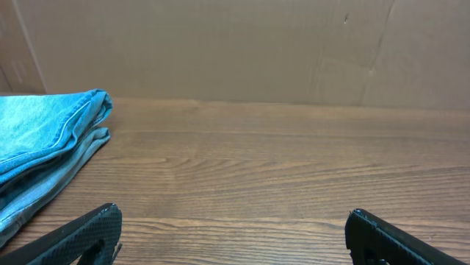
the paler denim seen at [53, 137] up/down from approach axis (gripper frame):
7.1 centimeters down
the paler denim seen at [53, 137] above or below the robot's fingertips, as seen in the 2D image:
above
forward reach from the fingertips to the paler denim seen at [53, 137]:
20.8 centimeters
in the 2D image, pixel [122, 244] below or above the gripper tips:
below
